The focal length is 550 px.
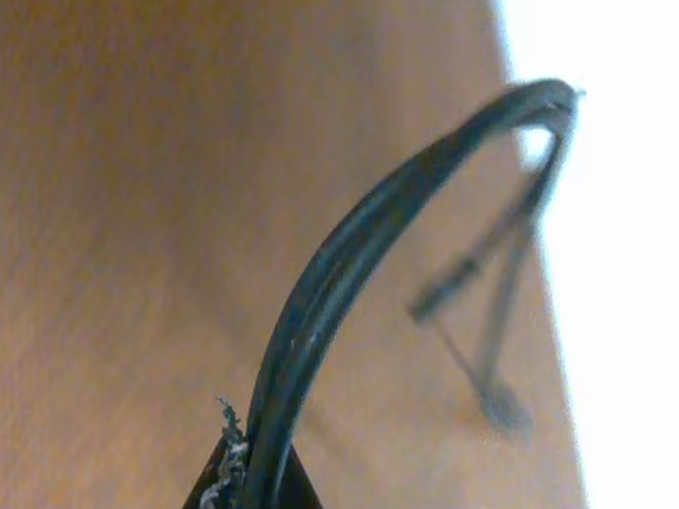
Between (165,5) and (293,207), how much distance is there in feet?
0.336

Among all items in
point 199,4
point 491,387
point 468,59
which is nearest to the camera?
point 199,4

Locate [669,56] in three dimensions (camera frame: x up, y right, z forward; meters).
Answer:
(0.122, 0.202, 0.369)

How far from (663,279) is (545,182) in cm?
10.3

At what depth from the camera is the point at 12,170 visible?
167mm

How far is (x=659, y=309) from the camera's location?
374mm

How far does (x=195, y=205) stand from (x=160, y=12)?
0.084 metres

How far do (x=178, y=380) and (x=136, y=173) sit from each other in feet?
0.261

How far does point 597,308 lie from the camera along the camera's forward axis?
399mm

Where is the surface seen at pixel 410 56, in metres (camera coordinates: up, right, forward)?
(0.124, 0.043, 0.353)

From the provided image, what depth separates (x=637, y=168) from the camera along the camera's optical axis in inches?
15.01

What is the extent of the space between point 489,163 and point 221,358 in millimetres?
259

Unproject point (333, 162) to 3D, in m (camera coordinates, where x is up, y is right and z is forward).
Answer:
(0.047, -0.004, 0.281)

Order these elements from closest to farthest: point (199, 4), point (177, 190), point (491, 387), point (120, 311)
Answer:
1. point (120, 311)
2. point (177, 190)
3. point (199, 4)
4. point (491, 387)

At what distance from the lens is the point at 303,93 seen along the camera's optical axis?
0.275m

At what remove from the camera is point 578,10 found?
1.329 feet

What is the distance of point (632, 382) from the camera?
0.384 m

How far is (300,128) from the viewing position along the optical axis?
0.268 metres

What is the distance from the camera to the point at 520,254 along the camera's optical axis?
40.0 cm

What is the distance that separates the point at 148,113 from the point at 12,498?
144 mm

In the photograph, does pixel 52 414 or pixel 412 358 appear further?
pixel 412 358

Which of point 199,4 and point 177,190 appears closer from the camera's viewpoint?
point 177,190

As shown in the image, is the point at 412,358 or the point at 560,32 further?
the point at 560,32
